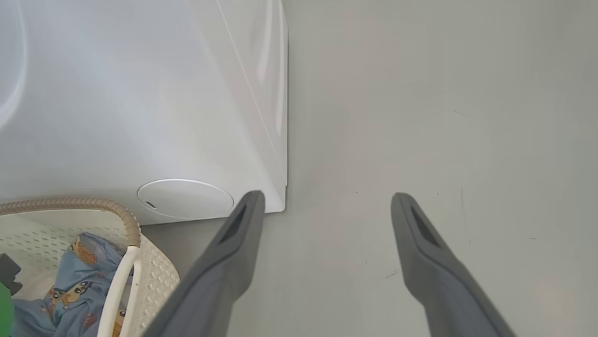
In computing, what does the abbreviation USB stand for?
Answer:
Universal Serial Bus
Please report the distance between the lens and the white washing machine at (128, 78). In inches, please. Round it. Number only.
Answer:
9
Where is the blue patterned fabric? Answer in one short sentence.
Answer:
It is in the white basket.
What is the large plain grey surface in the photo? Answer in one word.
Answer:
Floor
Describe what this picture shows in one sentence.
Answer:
Two dark gripper fingers are held above a plain grey floor, with a white appliance at the upper left and a basket of patterned blue fabric at the lower left.
